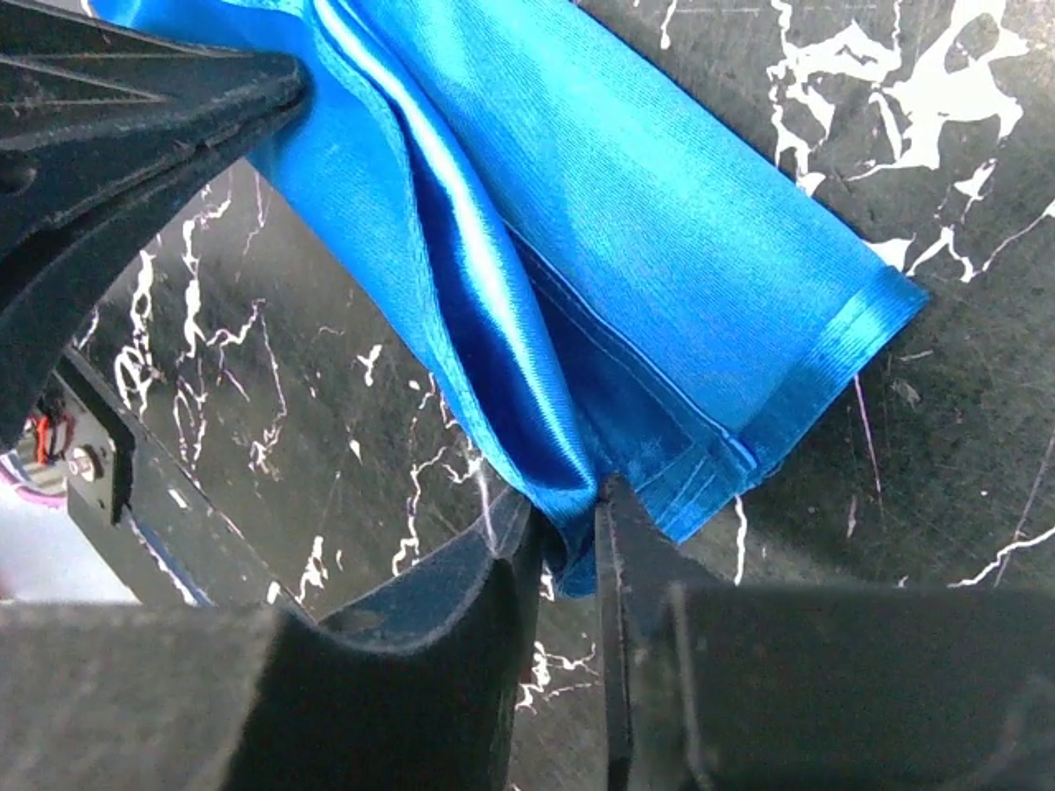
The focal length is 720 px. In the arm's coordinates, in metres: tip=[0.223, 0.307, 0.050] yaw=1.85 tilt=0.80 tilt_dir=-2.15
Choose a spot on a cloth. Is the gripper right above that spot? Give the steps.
Cloth: at (643, 308)
Where the gripper would land: (618, 456)
Error right in the image ≈ 0.006 m
Error up in the image ≈ 0.034 m
Image right, in the arm's axes = (cos(yaw), sin(yaw)) = (cos(1.85), sin(1.85)) = (-0.276, 0.961)
Image up, in the arm's axes = (-sin(yaw), cos(yaw)) = (-0.961, -0.276)
Move = error right * image right + error up * image up = 0.006 * (-0.276, 0.961) + 0.034 * (-0.961, -0.276) = (-0.034, -0.004) m
Target = tip + move = (0.223, 0.307) + (-0.034, -0.004) = (0.189, 0.303) m
Length of the move = sqrt((-0.034)^2 + (-0.004)^2) = 0.034 m
Lined up (within 0.02 m)? 0.034 >= 0.02, so no
